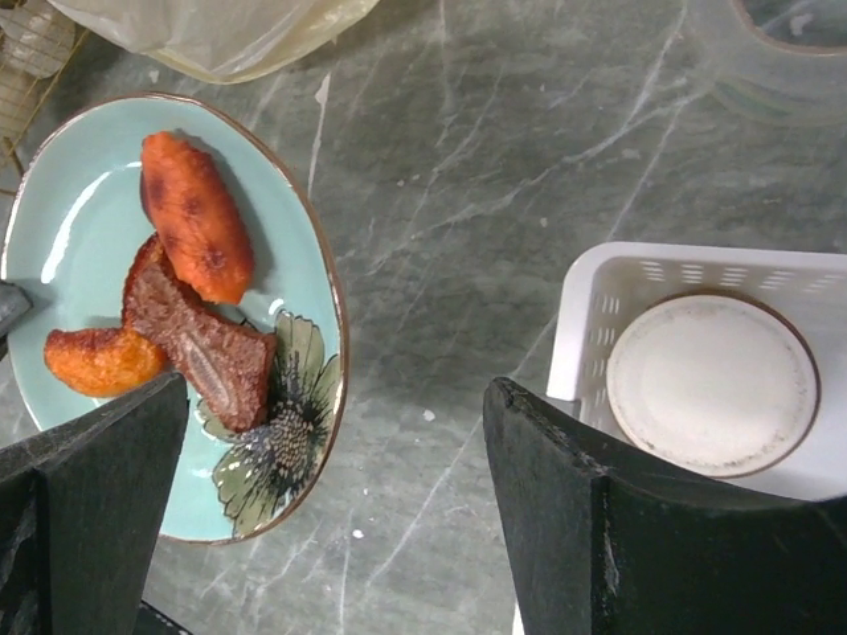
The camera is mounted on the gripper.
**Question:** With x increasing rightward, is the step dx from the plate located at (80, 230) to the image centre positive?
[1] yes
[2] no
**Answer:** 1

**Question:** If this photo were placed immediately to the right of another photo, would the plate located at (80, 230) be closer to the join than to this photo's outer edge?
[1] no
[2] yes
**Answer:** 2

